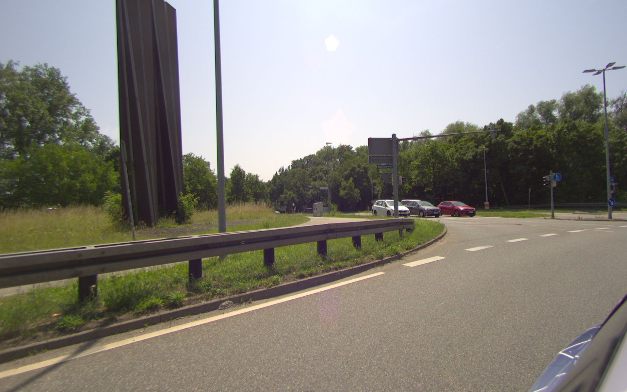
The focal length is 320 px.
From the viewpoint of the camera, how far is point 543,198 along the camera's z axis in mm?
44983

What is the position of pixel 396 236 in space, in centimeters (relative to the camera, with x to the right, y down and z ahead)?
(252, 121, 932)

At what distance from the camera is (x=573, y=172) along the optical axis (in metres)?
41.6

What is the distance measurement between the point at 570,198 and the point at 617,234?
3691 centimetres

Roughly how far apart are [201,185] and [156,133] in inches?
2153

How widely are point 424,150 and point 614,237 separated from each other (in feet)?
129

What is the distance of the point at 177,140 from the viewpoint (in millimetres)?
17787

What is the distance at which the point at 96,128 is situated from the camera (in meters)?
62.1

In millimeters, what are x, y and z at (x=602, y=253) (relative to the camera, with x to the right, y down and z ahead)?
(7368, 1490, 8142)

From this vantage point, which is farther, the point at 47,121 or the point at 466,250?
the point at 47,121

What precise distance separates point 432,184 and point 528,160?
13178mm

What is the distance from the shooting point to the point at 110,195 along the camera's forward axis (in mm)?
16034

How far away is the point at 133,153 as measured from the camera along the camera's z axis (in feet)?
51.1

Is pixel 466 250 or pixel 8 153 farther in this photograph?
pixel 8 153

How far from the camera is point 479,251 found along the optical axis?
27.2 ft

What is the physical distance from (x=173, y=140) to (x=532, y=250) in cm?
1645

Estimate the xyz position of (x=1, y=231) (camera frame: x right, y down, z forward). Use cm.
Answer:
(-867, 107, 913)

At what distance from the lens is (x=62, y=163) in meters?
43.0

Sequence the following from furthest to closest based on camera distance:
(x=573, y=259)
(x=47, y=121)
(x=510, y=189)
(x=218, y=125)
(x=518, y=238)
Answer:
(x=47, y=121), (x=510, y=189), (x=518, y=238), (x=573, y=259), (x=218, y=125)

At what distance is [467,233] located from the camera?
485 inches

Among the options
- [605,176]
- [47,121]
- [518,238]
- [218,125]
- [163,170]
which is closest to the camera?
[218,125]

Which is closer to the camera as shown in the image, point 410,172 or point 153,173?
point 153,173

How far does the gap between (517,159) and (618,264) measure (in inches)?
1774
